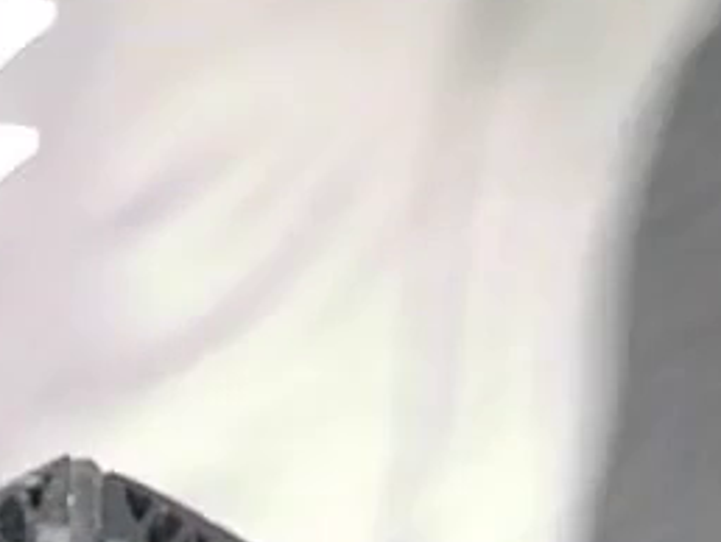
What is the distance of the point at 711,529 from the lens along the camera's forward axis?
0.639 ft

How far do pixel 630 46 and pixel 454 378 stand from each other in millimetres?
51

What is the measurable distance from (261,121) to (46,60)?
0.030 meters

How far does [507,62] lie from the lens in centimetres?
17.3

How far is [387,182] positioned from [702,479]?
63 millimetres

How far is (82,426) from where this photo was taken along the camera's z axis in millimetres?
181

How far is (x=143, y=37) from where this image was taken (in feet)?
0.547

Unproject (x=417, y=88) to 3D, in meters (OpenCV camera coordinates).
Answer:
(0.007, -0.024, 0.173)

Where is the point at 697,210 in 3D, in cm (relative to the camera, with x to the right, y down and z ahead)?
(4.4, -0.8, 18.1)

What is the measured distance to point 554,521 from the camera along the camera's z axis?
193 mm

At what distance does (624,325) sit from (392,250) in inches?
1.33

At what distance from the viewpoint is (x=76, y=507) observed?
117 mm

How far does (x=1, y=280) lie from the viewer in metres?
0.174

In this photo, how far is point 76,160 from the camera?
17.1 centimetres

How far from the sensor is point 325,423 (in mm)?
186

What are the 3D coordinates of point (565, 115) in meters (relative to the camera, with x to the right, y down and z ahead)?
(0.027, -0.020, 0.176)

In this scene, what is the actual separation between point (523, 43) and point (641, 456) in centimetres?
6.2
